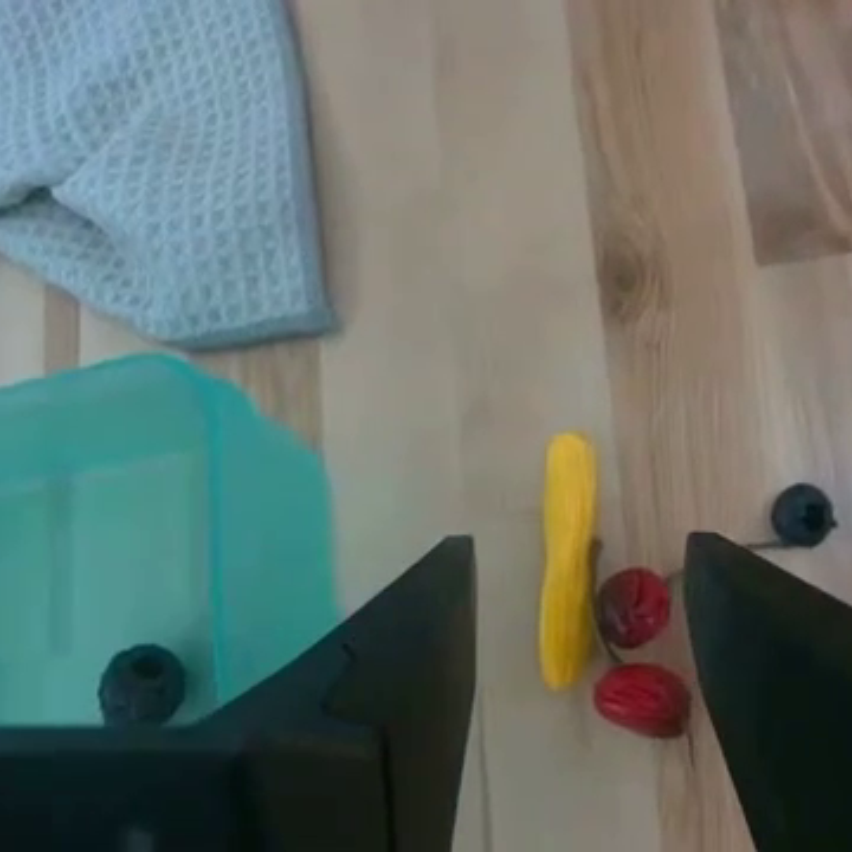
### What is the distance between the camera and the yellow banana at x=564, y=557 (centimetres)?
19.8 cm

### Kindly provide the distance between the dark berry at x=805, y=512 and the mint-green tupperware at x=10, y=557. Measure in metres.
0.248 m

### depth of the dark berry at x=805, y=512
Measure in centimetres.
18.7 cm

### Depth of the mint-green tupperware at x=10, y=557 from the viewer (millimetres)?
253 mm

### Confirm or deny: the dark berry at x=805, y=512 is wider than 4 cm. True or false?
False

